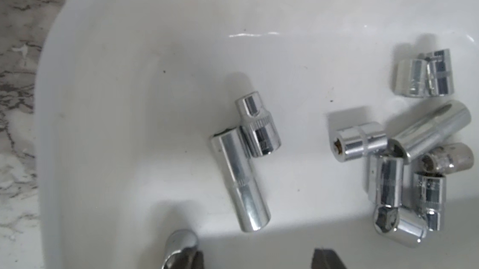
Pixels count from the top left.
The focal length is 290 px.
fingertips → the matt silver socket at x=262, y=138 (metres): 0.058
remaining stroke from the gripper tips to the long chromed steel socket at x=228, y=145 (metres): 0.055
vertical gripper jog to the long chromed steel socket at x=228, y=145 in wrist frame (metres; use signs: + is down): -0.005
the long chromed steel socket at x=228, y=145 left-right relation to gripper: left
